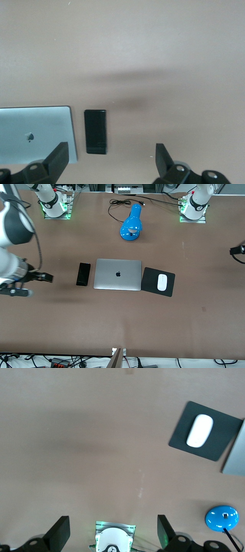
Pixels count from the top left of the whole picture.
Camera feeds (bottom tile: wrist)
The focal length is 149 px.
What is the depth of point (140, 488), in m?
0.623
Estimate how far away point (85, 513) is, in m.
0.698
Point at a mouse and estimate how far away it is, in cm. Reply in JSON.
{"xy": [200, 430], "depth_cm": 48.7}
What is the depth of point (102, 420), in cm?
51.3
